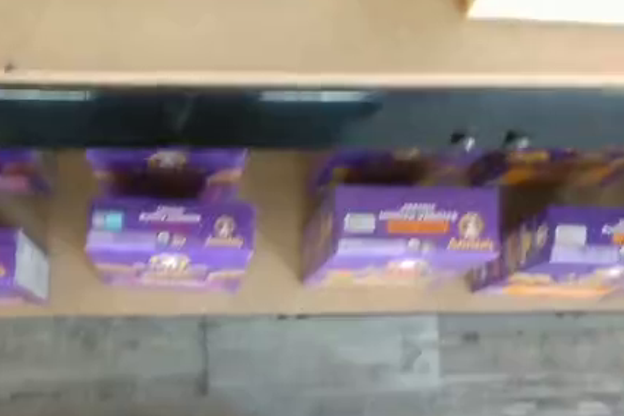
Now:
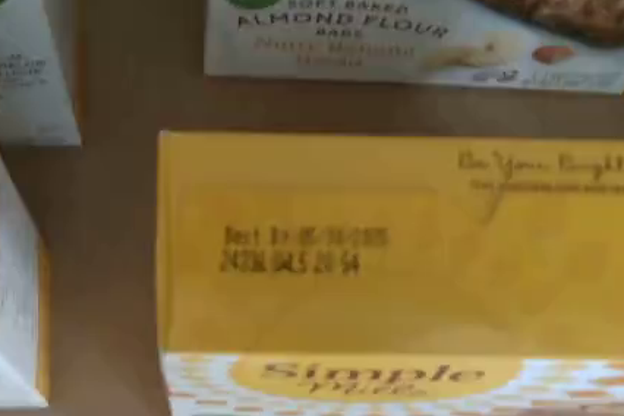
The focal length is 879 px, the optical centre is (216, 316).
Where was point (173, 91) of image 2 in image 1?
out of view
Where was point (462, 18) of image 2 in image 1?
out of view
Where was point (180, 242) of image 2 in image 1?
out of view
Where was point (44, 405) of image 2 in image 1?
out of view
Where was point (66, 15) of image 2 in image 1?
out of view
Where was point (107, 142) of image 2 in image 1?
out of view
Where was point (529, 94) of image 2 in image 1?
out of view
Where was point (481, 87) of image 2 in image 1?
out of view
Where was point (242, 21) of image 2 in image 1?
out of view
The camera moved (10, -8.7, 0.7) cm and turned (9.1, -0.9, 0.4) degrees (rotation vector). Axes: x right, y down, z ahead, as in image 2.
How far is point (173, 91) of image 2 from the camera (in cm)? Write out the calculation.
Match in image 1: out of view, so can't triangulate
Estimated depth ≈ 32.0 cm
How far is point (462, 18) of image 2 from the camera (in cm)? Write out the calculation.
Match in image 1: out of view, so can't triangulate
Estimated depth ≈ 28.4 cm
